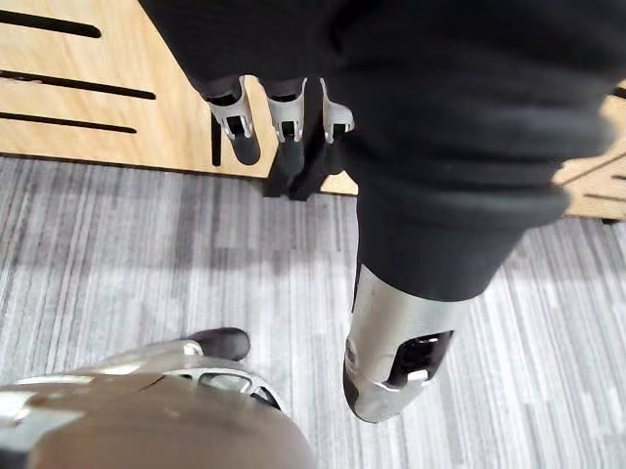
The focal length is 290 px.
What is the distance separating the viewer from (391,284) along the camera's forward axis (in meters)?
0.08

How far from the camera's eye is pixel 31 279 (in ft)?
1.68

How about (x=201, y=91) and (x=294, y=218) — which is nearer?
(x=201, y=91)

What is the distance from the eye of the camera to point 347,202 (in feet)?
2.40

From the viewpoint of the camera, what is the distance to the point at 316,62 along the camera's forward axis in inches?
2.60

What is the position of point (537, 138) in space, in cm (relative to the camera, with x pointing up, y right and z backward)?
(1.8, 3.8, -5.2)

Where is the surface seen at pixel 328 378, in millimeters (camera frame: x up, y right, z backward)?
(-273, 15, -597)

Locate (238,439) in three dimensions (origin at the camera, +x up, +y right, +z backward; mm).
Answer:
(-119, -50, -180)

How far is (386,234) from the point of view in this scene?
0.07 meters

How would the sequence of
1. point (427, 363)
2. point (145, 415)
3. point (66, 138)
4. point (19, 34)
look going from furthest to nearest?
1. point (66, 138)
2. point (19, 34)
3. point (145, 415)
4. point (427, 363)

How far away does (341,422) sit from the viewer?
0.58 m

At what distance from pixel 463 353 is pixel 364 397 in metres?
0.71

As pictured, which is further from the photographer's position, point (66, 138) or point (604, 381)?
point (604, 381)

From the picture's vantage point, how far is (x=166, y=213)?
23.78 inches

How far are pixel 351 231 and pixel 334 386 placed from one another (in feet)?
1.12

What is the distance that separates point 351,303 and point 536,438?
1.812 ft

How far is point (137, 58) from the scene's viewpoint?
0.33m

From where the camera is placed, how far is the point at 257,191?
0.68 metres

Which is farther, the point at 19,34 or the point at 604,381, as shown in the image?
the point at 604,381

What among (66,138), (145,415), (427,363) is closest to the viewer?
(427,363)

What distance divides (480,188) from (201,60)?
0.08 m

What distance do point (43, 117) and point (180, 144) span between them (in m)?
0.18

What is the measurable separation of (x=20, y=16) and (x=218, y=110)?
0.33m
